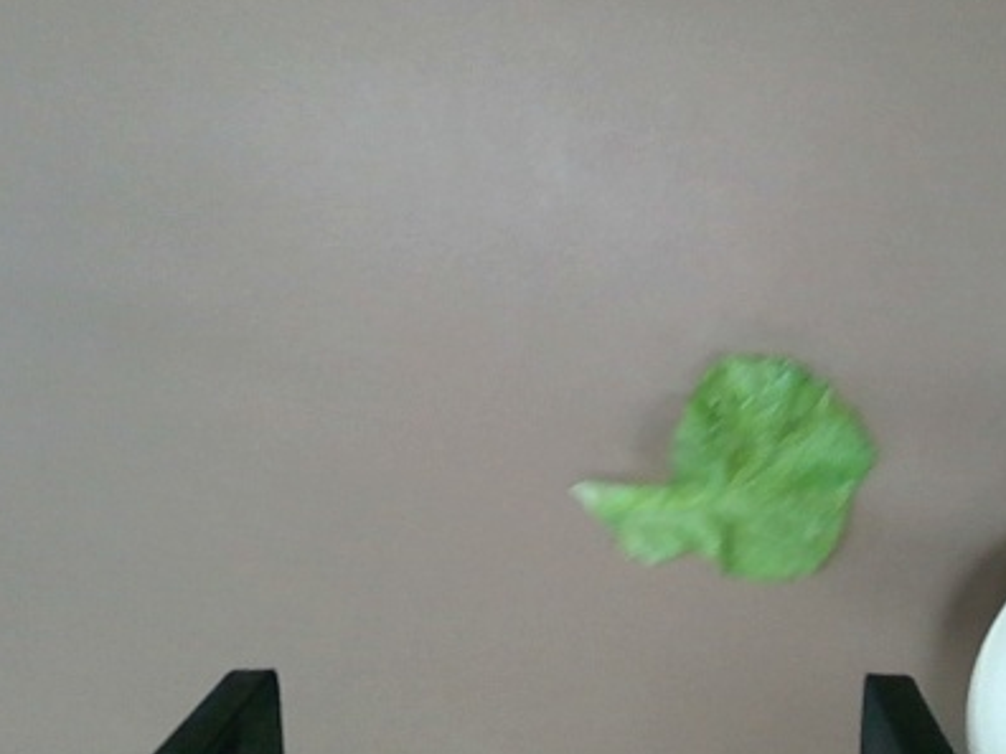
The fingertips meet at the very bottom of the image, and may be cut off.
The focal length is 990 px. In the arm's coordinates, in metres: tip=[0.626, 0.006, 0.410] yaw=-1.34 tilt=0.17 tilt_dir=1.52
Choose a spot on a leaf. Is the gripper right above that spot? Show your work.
Leaf: pixel (768, 450)
Where the gripper would land: (735, 436)
Error right in the image ≈ 0.018 m
Error up in the image ≈ -0.008 m
Image right, in the arm's axes = (cos(yaw), sin(yaw)) = (cos(-1.34), sin(-1.34)) = (0.229, -0.973)
Image up, in the arm's axes = (-sin(yaw), cos(yaw)) = (0.973, 0.229)
Move = error right × image right + error up × image up = 0.018 × (0.229, -0.973) + (-0.008) × (0.973, 0.229) = (-0.004, -0.019) m
Target = tip + move = (0.626, 0.006) + (-0.004, -0.019) = (0.622, -0.013) m
Distance to move = √((-0.004)² + (-0.019)²) = 0.019 m
Lined up (within 0.02 m)? 0.019 < 0.02, so yes
